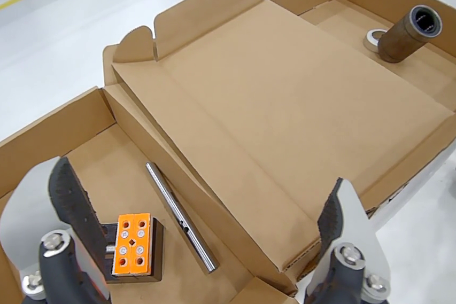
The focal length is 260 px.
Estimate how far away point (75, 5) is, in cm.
193.6
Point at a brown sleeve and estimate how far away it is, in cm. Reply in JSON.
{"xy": [410, 33], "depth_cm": 34.0}
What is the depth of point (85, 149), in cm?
35.6
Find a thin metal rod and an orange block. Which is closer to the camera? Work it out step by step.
Thin metal rod: pixel (180, 217), depth ≈ 28.7 cm
Orange block: pixel (133, 245), depth ≈ 23.7 cm
Comparison: 23.7 < 28.7
Closer to the camera: orange block
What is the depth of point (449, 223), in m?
0.269
